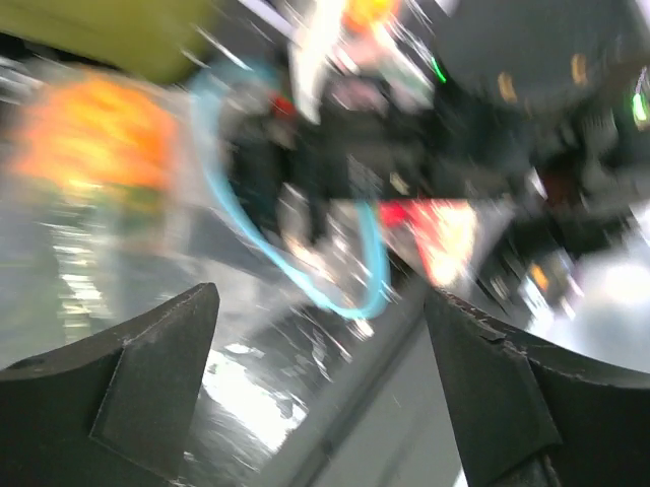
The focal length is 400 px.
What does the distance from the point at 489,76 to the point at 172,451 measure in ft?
0.478

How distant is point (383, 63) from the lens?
0.487 m

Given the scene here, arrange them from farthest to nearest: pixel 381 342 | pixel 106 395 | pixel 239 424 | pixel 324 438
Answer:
pixel 381 342 > pixel 324 438 > pixel 239 424 > pixel 106 395

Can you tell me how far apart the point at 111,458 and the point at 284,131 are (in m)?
0.143

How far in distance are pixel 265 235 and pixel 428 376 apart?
0.866ft

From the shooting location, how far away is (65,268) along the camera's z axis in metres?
0.289

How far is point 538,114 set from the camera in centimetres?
12.7

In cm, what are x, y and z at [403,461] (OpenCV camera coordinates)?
(7.0, 19.4, 35.6)

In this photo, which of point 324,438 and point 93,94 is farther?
point 324,438

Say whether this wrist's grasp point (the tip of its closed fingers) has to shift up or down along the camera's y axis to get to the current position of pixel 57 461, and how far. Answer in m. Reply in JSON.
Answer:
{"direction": "down", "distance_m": 0.017}

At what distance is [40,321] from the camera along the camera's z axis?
0.895 ft

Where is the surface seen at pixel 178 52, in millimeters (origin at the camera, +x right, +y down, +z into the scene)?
(-128, -168, 339)

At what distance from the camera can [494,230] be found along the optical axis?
1.599 feet

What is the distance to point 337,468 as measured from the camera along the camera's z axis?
33.0 cm

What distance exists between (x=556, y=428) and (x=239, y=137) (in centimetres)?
14.7

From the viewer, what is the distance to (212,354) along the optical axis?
315mm

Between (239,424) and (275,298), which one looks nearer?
(239,424)

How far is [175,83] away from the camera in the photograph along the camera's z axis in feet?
1.221

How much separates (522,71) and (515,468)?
0.357ft

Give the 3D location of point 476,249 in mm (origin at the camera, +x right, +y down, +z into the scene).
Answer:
(165, 2, 433)

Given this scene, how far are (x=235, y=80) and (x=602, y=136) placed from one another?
33.9 centimetres

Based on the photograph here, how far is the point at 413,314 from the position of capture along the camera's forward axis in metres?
0.410

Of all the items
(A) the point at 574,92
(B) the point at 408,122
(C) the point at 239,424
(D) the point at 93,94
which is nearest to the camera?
(A) the point at 574,92

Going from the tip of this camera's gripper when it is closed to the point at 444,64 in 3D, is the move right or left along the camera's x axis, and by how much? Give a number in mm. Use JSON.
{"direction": "right", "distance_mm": 40}

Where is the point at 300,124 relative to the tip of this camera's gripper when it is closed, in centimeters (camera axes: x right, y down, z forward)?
(-1.0, -7.6, 3.4)

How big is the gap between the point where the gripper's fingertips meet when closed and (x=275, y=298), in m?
0.209

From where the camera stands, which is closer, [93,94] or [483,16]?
[483,16]
